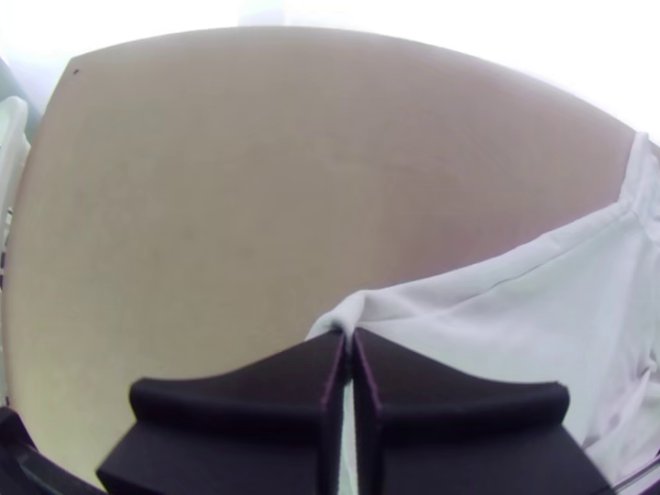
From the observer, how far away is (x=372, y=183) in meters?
0.20

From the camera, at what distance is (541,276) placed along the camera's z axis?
0.672 feet

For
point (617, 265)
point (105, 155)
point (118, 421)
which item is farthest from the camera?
point (617, 265)

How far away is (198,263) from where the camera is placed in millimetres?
179

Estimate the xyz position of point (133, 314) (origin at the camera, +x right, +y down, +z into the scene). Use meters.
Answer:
(-0.123, 0.041, 0.166)

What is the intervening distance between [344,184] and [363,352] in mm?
140

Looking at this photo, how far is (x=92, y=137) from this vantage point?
0.19 m

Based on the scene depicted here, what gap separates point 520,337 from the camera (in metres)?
0.20

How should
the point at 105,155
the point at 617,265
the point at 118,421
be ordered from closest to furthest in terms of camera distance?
the point at 118,421
the point at 105,155
the point at 617,265

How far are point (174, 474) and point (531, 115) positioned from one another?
34.2 cm

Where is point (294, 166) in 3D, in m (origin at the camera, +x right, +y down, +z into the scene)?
(-0.023, -0.052, 0.199)

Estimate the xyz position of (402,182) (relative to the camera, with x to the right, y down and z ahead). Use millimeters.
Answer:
(49, -44, 206)

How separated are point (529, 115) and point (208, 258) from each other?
0.30m

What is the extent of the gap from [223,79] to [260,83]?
0.03 metres

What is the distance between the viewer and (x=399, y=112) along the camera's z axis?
219 millimetres

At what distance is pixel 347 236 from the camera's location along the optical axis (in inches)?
7.61

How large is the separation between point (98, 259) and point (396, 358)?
0.20 meters

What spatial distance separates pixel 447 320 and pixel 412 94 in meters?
0.17

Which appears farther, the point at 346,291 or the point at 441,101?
the point at 441,101

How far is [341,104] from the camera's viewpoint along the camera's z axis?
0.702 feet

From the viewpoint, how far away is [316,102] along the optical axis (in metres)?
0.21

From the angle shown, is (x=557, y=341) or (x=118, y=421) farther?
(x=557, y=341)
